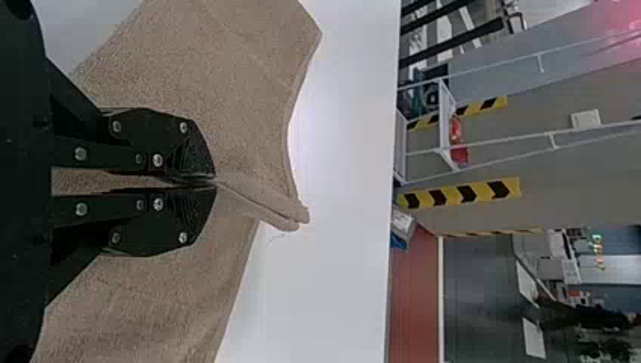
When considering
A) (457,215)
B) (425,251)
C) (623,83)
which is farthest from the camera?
(425,251)

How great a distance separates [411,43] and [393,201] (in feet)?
6.211

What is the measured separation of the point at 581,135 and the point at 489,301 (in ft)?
9.249

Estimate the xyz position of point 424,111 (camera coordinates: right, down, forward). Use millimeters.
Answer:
(805, -562, 2675)

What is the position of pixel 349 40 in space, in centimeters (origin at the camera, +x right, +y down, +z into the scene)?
(4.3, -24.4, 57.0)

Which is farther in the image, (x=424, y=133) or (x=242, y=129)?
(x=424, y=133)

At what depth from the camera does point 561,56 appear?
2082 millimetres

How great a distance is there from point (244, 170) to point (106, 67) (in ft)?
0.457

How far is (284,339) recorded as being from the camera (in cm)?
34.3

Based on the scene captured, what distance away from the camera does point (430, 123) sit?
254.0 cm

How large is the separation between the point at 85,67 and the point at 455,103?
2569 millimetres

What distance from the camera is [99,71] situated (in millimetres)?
236

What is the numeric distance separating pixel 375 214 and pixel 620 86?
2139mm

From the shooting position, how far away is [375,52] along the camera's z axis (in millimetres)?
643

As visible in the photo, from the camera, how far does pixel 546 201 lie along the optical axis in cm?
205.6

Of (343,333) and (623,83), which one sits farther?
(623,83)

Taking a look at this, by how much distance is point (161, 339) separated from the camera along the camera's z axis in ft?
0.786

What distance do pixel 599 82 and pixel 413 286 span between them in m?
1.772

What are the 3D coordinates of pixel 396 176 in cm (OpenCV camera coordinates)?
(50.9, -2.8, 234.1)

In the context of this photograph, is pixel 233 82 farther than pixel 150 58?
Yes

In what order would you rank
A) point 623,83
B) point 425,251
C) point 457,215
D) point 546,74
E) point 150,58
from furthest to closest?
point 425,251 → point 457,215 → point 546,74 → point 623,83 → point 150,58

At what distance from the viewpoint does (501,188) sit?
6.631ft

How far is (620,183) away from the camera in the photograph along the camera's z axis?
1.767m
